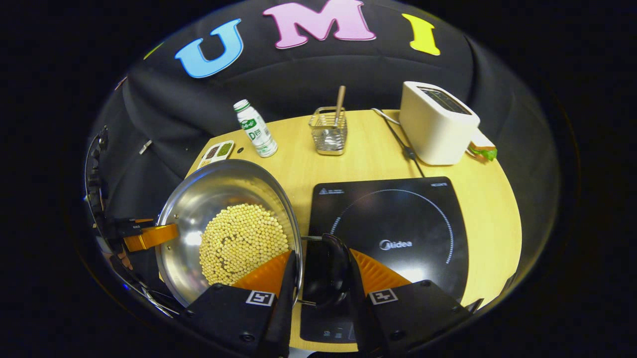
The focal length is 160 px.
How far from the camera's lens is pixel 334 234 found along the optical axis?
0.793 ft

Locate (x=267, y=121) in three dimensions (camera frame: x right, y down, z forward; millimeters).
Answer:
(-252, -336, 690)

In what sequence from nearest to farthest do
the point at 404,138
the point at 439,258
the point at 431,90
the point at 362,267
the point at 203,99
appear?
the point at 362,267, the point at 439,258, the point at 431,90, the point at 404,138, the point at 203,99

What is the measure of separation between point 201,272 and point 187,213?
113 millimetres

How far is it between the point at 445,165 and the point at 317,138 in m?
0.340

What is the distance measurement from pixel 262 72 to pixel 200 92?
1.014ft

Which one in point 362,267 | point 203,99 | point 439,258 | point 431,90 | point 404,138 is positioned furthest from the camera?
point 203,99

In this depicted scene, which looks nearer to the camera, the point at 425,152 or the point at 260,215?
the point at 260,215

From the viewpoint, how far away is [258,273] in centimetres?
9.1

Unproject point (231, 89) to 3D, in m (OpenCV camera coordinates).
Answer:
(-0.390, -0.466, 0.510)

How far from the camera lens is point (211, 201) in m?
0.210

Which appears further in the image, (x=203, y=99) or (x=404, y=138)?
(x=203, y=99)

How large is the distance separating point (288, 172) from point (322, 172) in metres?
0.090

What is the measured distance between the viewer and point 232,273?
0.159 m

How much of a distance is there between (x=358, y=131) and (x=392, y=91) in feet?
1.142

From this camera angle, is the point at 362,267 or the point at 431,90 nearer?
the point at 362,267

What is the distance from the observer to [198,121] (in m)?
0.573

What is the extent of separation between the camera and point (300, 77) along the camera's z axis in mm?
514

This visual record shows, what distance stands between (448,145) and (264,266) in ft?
1.275

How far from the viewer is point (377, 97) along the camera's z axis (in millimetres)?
579

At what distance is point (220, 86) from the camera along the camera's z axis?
18.88 inches

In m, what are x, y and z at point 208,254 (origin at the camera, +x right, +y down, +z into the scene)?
(-0.170, 0.124, 0.177)

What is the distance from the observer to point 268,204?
0.661 ft
